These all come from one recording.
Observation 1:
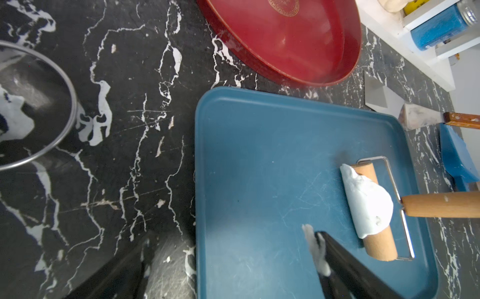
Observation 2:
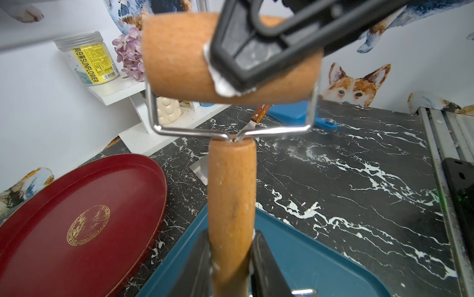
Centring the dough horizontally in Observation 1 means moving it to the left.
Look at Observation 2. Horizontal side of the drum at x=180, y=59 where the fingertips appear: right
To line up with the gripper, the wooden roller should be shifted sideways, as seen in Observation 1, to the left.
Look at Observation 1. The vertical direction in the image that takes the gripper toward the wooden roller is down.
